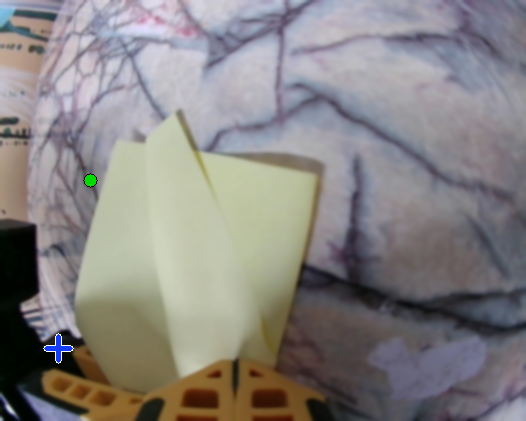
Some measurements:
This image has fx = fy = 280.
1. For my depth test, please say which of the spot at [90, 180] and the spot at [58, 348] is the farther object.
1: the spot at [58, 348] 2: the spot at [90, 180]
2
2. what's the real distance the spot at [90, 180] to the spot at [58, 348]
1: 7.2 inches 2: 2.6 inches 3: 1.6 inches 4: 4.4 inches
4
